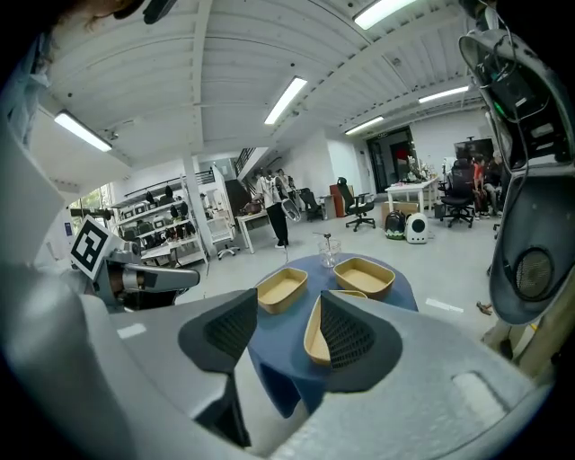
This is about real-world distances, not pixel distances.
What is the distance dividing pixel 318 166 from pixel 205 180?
674.7 cm

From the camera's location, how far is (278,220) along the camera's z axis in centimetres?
243.5

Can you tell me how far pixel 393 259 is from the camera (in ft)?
4.372

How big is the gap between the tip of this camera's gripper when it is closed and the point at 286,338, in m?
0.234

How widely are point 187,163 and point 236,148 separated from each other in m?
1.304

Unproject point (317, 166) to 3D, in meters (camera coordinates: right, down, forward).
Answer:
(0.923, -1.812, 3.990)

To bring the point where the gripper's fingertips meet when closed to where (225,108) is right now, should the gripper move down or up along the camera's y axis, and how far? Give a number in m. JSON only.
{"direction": "up", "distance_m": 2.176}

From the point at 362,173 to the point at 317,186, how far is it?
176.5 cm

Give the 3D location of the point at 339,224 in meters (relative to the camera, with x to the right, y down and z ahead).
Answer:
(1.251, -0.019, 3.200)

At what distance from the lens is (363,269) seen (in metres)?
0.392

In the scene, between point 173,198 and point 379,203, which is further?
point 379,203

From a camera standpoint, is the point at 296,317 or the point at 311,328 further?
the point at 296,317

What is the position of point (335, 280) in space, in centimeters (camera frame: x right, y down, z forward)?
(15.3, 18.0, 40.6)

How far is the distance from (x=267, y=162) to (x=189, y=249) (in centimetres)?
451.7

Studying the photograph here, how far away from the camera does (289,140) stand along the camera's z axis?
405.0cm

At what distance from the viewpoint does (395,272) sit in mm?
347

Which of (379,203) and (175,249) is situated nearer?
(175,249)

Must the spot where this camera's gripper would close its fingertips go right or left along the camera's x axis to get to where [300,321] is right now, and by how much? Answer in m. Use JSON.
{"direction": "right", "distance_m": 0.037}

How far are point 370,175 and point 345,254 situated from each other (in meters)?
5.305

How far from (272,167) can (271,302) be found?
612.5 centimetres

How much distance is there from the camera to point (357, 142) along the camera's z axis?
13.534 ft

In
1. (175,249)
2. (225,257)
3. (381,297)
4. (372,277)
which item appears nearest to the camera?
(381,297)

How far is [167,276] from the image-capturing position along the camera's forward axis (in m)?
0.137

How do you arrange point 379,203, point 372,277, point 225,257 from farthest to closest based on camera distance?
point 379,203
point 225,257
point 372,277

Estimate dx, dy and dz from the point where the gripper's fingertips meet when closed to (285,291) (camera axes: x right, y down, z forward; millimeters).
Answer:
(-1, 156, 294)

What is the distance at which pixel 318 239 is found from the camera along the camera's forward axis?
2.608 meters

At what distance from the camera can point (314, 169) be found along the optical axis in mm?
4104
